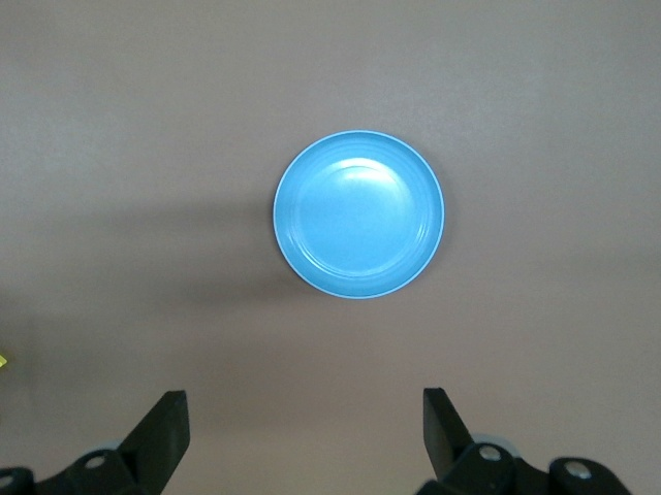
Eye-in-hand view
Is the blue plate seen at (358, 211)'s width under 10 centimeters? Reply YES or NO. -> NO.
